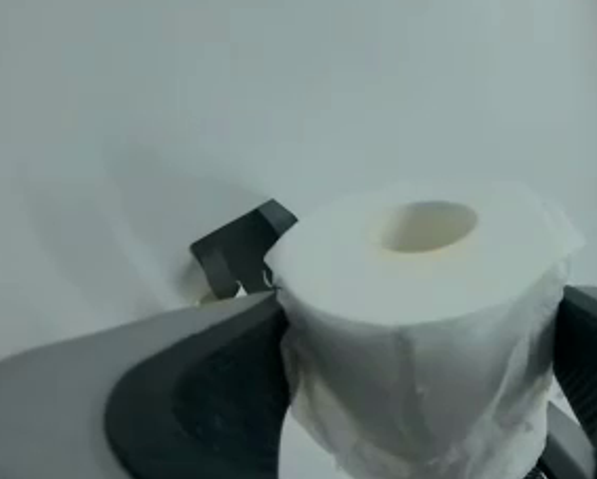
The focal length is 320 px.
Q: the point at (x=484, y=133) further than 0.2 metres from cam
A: Yes
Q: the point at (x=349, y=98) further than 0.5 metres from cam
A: No
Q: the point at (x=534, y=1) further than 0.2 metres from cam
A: Yes
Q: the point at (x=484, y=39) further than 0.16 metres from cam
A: Yes
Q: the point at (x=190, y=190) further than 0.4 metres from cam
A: No
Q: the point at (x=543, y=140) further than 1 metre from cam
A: No
